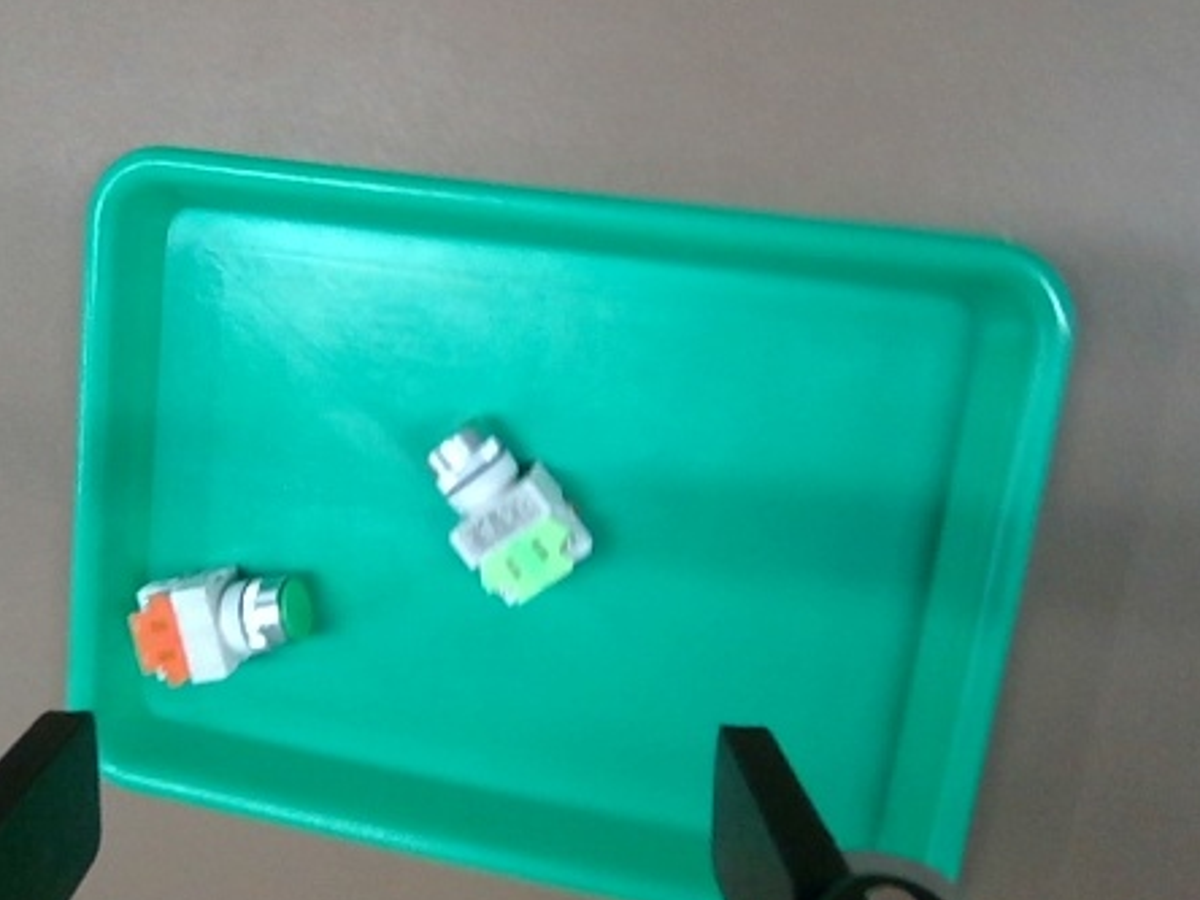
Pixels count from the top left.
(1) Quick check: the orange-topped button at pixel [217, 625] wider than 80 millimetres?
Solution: no
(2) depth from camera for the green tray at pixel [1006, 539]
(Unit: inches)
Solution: 13.4 inches
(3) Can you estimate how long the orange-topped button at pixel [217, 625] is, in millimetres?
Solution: 68 millimetres
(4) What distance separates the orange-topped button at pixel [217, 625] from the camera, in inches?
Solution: 15.5 inches
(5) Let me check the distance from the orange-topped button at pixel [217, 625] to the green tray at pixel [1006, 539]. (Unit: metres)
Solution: 0.278 metres
